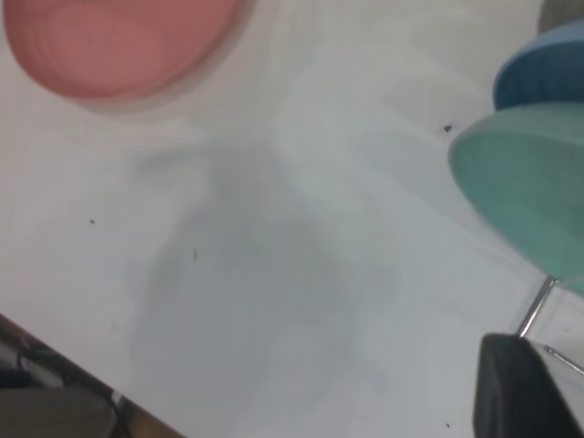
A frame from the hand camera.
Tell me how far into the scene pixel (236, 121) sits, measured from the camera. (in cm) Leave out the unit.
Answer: 45.7
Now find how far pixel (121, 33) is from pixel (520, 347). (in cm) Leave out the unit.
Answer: 44.3
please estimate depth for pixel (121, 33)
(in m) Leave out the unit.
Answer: 0.495
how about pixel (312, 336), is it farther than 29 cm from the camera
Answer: yes
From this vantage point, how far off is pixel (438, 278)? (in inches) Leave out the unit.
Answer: 15.3
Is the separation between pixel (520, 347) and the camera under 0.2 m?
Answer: yes
